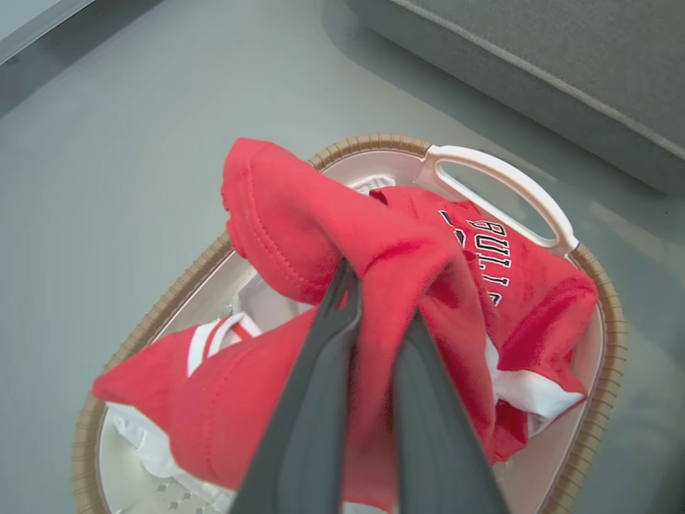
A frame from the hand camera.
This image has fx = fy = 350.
How far is the surface at x=98, y=230 from where the picture was taken? Measure in cm.
39.0
Is the surface at x=24, y=377 nearer than 20 cm to the camera or not? Return a boolean.
false
How far from the camera would you say the surface at x=676, y=452 is? Measure in cm.
31.1
Tell me whether the surface at x=663, y=91 is closer to the camera than the surface at x=287, y=18. Return a boolean.
true
depth check: the surface at x=153, y=235 beyond the surface at x=576, y=332? Return a boolean.
true
If you stretched a string from the surface at x=576, y=332 straight to the surface at x=153, y=235, how long would it be? Measure in cm.
40.1
